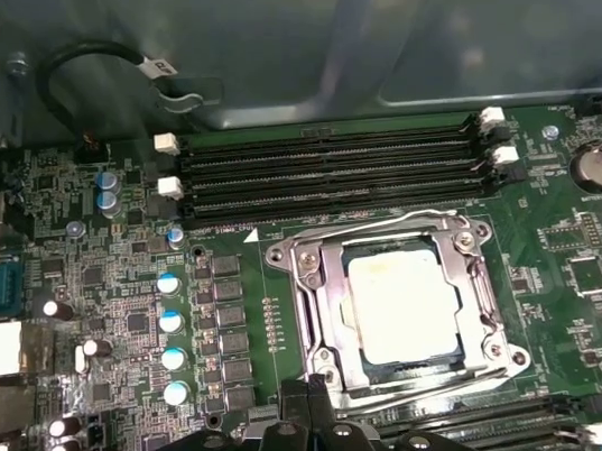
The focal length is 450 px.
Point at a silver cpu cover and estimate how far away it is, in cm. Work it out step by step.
Pixel: (399, 320)
Edges: (300, 339), (489, 282)
Span in pixels = √((489 − 300)² + (339 − 282)²) = 197 px
Physical span ≈ 8.4 cm
Distance = focal length × physical span / span in pixels = 450 × 8.4 / 197 = 19.2 cm
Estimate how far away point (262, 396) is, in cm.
17.1
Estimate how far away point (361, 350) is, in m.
0.17
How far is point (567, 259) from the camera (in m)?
0.20
